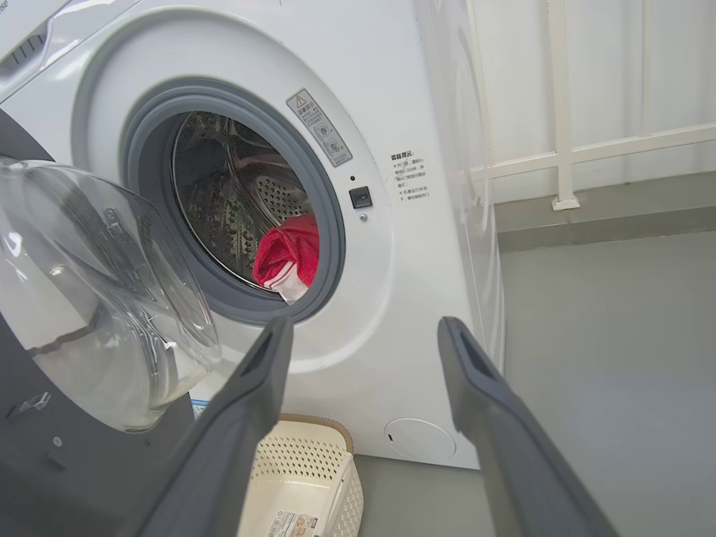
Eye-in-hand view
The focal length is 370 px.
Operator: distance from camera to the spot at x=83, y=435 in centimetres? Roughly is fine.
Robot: 22cm.
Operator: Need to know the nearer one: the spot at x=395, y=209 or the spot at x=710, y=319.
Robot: The spot at x=395, y=209.
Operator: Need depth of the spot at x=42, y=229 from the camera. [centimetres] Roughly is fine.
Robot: 24cm.
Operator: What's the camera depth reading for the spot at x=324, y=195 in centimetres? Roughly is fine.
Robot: 39cm.
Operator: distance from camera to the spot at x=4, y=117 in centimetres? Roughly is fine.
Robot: 30cm.
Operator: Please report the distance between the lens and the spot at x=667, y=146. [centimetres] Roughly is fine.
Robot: 89cm.
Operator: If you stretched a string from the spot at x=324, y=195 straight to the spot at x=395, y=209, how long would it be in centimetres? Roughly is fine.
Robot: 8cm.
